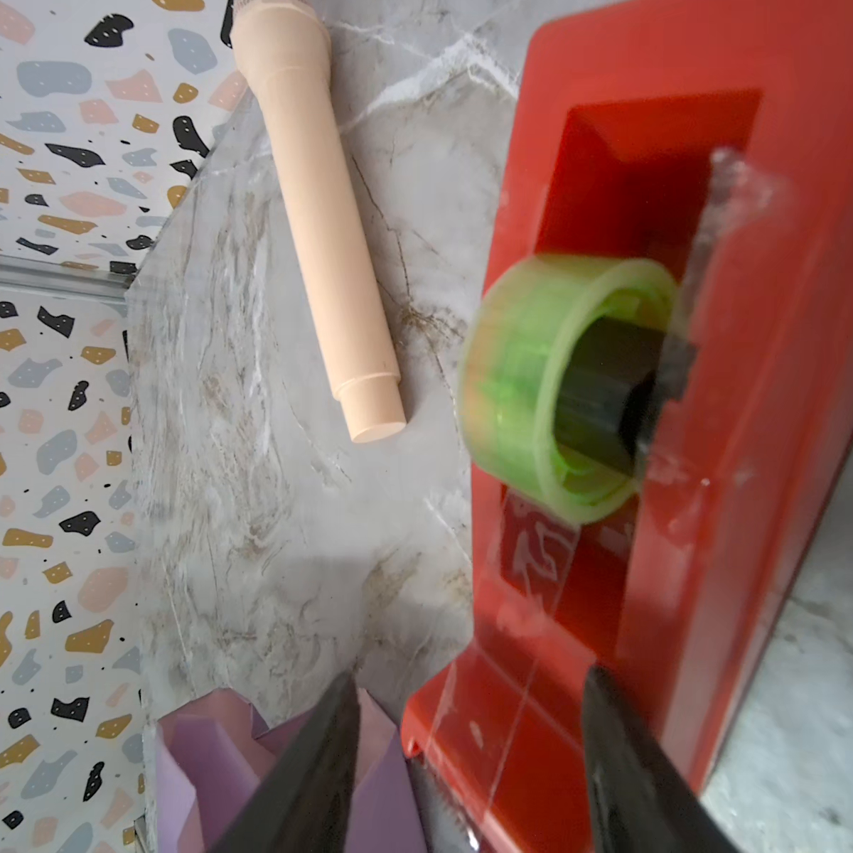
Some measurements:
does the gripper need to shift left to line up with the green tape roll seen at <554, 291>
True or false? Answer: False.
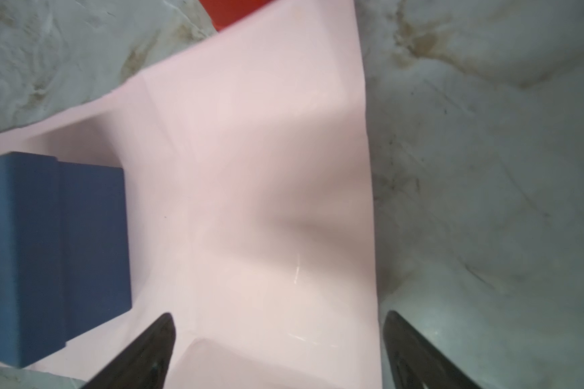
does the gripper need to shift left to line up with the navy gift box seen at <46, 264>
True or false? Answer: True.
